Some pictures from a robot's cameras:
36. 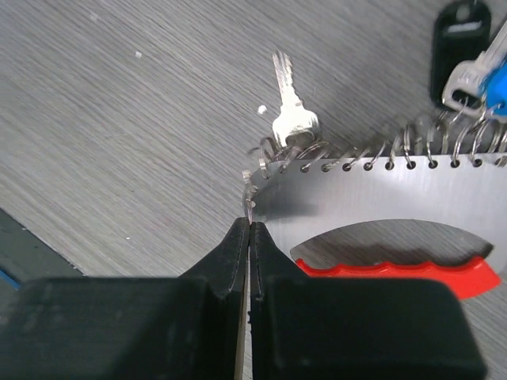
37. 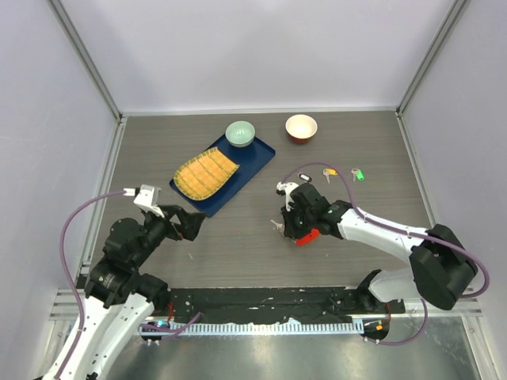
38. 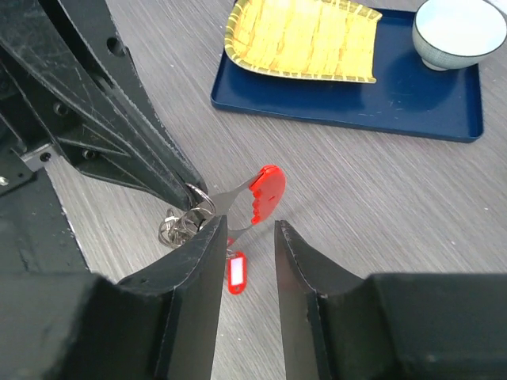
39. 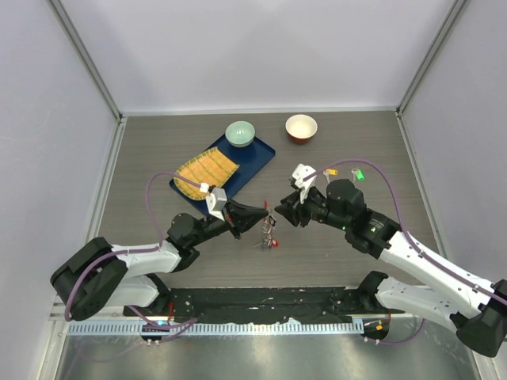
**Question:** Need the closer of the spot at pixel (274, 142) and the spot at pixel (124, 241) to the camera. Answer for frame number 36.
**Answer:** spot at pixel (274, 142)

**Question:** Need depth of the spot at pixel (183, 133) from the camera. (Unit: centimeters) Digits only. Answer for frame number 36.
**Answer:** 18.7

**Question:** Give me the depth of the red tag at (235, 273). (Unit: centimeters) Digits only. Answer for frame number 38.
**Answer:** 33.6

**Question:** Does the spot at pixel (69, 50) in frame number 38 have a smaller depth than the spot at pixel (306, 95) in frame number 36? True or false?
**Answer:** true

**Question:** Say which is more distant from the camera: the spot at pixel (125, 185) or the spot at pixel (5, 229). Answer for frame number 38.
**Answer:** spot at pixel (5, 229)

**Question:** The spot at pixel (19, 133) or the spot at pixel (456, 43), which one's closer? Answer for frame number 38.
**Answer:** spot at pixel (19, 133)

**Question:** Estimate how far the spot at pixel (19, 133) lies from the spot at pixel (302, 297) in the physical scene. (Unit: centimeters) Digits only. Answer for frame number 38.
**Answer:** 17.2

